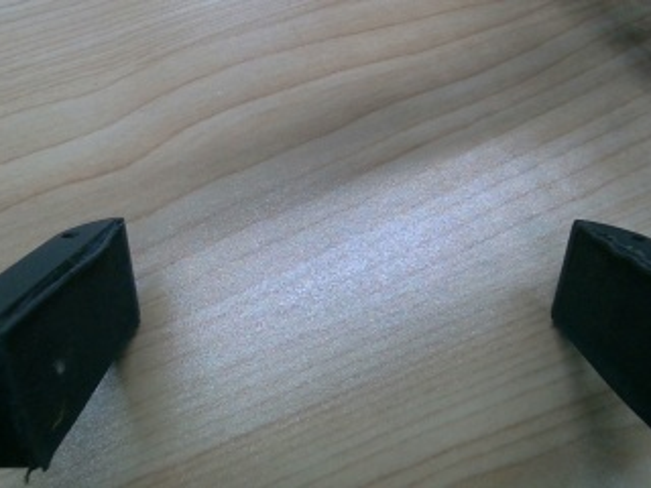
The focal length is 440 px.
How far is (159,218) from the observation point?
0.368 ft

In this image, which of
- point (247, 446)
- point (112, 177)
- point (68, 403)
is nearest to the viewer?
point (68, 403)

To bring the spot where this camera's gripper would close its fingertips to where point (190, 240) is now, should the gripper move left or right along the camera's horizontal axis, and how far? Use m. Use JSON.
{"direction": "left", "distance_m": 0.042}

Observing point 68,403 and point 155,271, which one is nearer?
point 68,403

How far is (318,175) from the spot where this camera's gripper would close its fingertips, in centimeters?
2.4

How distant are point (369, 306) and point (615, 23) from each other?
125 mm

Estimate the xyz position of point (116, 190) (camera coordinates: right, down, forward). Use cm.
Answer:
(-5.5, -1.4, 11.4)

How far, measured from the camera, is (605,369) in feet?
0.265

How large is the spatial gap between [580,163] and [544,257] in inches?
1.25

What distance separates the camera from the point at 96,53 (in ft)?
0.425

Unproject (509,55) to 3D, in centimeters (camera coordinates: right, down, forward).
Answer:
(5.7, -5.8, 13.7)

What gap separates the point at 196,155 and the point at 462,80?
81 millimetres

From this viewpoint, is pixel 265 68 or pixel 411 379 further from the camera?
pixel 265 68

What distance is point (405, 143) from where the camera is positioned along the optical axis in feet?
0.407

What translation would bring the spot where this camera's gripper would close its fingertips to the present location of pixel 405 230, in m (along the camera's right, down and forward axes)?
(0.013, -0.005, 0.003)

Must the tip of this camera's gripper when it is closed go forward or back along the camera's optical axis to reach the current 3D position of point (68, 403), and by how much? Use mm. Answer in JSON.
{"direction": "back", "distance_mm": 44}

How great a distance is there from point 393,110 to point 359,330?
2.53 inches

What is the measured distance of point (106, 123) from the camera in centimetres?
12.1

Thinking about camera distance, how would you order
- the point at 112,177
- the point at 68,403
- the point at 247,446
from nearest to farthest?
the point at 68,403
the point at 247,446
the point at 112,177

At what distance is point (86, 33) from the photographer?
0.132m

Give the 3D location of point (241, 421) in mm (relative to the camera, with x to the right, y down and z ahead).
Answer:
(-19, 39, 97)

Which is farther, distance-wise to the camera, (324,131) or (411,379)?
(324,131)

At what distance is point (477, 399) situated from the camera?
0.331 feet

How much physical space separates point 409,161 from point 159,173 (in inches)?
2.66

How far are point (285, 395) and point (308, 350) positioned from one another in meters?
0.011

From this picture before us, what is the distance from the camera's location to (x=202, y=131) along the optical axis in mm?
122

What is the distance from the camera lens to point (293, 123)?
0.125m
